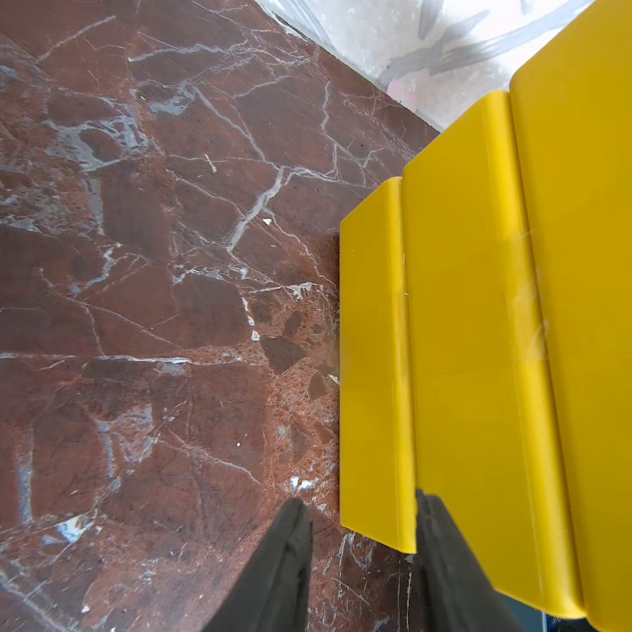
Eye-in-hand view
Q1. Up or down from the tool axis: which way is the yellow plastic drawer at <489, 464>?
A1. down

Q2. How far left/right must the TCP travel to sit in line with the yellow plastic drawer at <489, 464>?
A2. 4.9 cm right

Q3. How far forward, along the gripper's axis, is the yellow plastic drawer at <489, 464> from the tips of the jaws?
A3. 3.6 cm

